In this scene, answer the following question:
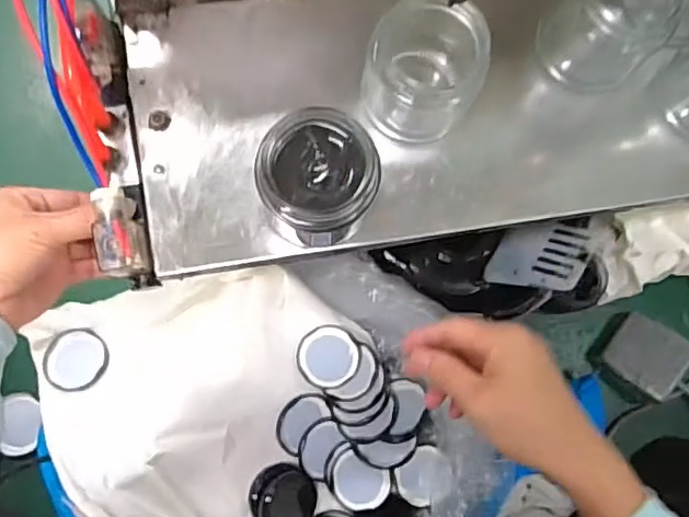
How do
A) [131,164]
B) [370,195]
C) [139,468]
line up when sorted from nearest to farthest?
[370,195] → [131,164] → [139,468]

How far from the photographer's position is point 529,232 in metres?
0.67

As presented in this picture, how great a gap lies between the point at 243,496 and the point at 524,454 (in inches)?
14.03

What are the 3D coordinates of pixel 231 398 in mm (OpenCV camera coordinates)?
(-111, 137, 597)

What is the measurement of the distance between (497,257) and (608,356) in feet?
0.54

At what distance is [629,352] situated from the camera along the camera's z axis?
67.8 cm

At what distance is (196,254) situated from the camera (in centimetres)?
36.9

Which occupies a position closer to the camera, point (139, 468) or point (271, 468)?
point (139, 468)

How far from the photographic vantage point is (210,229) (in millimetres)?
372

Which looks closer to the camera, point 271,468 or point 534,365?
point 534,365

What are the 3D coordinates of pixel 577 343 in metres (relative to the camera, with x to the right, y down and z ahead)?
(0.263, 0.097, 0.698)

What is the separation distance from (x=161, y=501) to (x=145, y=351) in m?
0.16

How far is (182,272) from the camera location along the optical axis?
1.205 feet

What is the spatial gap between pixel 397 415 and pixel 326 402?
0.244 ft

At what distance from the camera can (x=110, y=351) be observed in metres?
0.64

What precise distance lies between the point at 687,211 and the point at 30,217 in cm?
57.7

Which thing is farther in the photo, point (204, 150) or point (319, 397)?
point (319, 397)

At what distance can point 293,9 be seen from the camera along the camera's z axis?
1.309ft

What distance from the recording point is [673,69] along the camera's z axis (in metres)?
0.40

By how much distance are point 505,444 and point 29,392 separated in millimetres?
525

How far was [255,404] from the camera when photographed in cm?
61.6

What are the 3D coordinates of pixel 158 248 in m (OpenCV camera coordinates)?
(-0.112, -0.006, 0.369)

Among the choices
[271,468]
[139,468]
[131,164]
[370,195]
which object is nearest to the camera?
[370,195]
